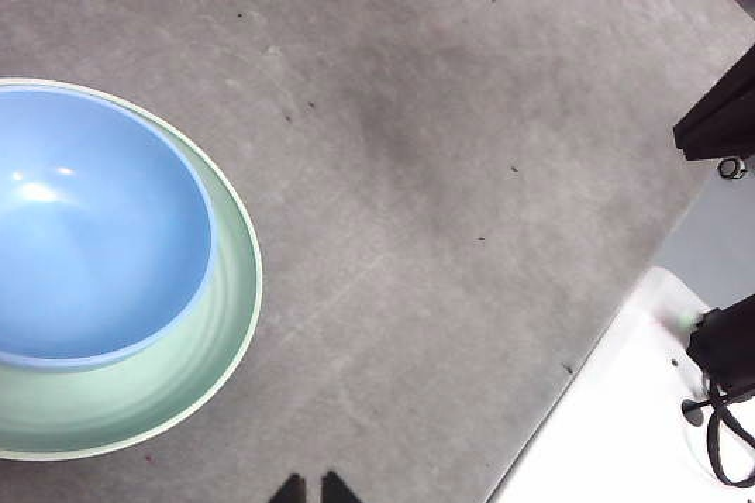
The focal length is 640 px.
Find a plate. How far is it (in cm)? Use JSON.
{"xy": [66, 409], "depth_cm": 25.8}
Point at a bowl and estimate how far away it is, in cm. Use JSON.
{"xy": [38, 217], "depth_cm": 29.7}
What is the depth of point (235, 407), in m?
0.332
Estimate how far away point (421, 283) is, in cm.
41.2
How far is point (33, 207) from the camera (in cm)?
29.6
